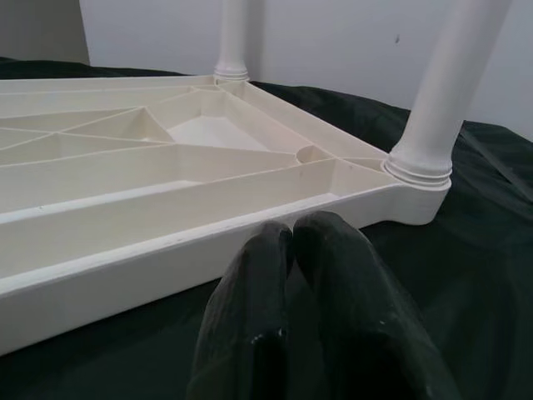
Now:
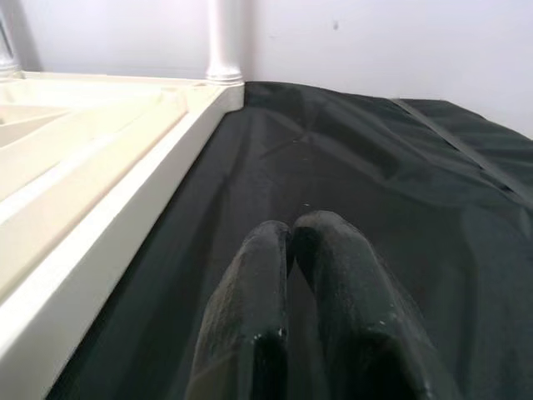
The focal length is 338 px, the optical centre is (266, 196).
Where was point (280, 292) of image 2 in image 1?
on the gripper
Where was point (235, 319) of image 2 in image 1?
on the gripper
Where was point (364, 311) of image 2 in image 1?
on the gripper
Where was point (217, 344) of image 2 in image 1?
on the gripper
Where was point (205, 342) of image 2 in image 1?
on the gripper
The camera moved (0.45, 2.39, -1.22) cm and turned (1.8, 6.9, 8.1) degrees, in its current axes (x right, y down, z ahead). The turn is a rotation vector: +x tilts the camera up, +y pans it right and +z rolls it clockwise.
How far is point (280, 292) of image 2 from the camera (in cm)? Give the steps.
Match in image 1: it moves with the camera, so can't triangulate
Depth by eye ≈ 6.3 cm
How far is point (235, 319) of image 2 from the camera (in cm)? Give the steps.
Match in image 1: it moves with the camera, so can't triangulate
Depth by eye ≈ 5.9 cm
